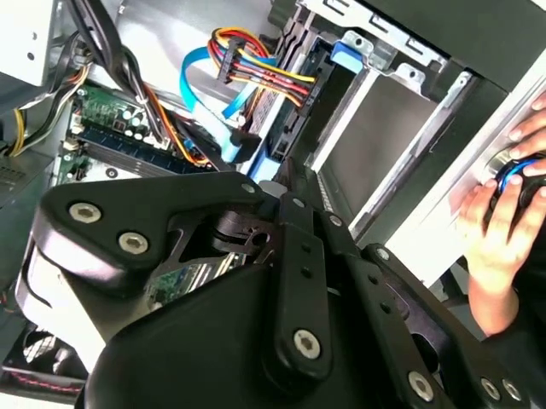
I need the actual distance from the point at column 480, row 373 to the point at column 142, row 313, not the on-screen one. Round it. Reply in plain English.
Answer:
A string stretched from the point at column 480, row 373 to the point at column 142, row 313 would measure 8 centimetres.
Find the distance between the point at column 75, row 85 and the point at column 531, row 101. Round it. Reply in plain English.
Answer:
Between the point at column 75, row 85 and the point at column 531, row 101, the distance is 46 centimetres.
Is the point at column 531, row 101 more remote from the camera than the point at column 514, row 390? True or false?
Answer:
True.
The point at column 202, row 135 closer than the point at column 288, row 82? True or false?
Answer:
False.
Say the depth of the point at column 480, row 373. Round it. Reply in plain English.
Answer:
Seen from the camera, the point at column 480, row 373 lies at a depth of 8 centimetres.
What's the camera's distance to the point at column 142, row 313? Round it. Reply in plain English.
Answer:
Looking through the camera, the point at column 142, row 313 is about 7 centimetres away.
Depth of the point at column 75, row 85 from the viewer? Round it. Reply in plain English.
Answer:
Relative to the camera, the point at column 75, row 85 sits at a depth of 29 centimetres.
